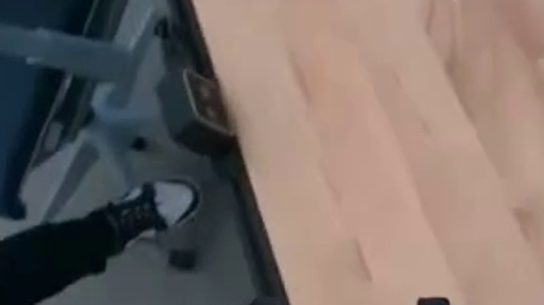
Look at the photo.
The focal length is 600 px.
the spot at pixel (465, 298) depth estimate:
33.6 cm
camera-nearest of the spot at pixel (282, 167) and the spot at pixel (457, 167):
The spot at pixel (457, 167)
distance from camera to the spot at pixel (531, 239):
33.0 cm
the spot at pixel (520, 172) observed depth:
34.5 cm
